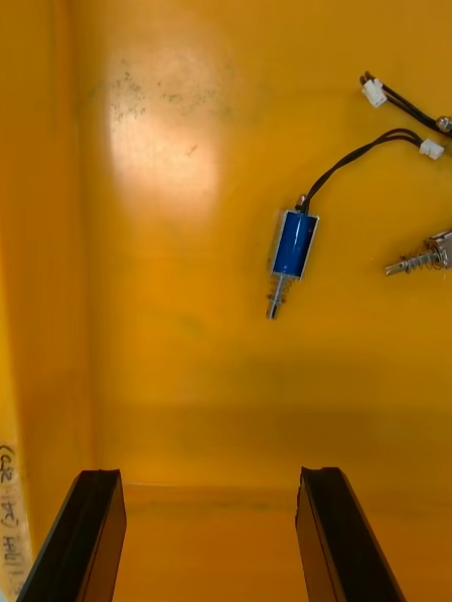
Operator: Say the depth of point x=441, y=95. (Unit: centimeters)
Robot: About 17.2 cm.
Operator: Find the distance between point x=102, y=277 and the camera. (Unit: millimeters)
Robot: About 192 mm.
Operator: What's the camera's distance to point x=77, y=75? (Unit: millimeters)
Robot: About 169 mm.
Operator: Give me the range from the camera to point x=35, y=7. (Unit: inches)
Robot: About 5.7 in.
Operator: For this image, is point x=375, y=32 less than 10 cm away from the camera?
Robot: No.
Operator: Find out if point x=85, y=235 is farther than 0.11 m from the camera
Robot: Yes.
